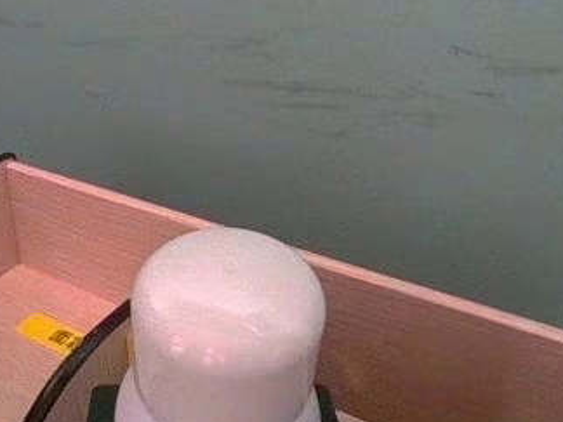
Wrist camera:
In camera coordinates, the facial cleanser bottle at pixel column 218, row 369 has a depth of 11 cm.
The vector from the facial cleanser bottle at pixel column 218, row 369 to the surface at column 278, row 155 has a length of 22 cm.
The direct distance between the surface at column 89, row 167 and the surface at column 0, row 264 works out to 9 cm.
